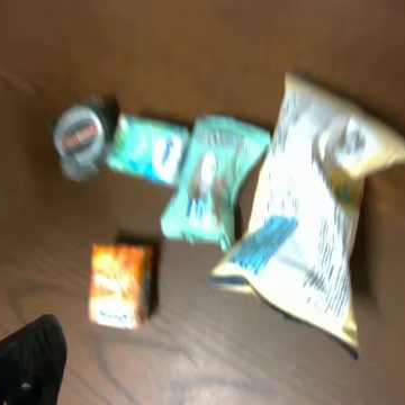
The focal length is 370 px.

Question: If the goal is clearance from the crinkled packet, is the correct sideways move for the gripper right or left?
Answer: left

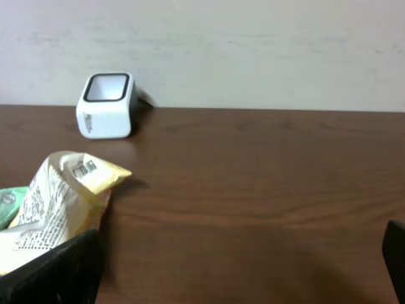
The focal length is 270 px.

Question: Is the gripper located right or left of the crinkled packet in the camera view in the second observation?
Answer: right

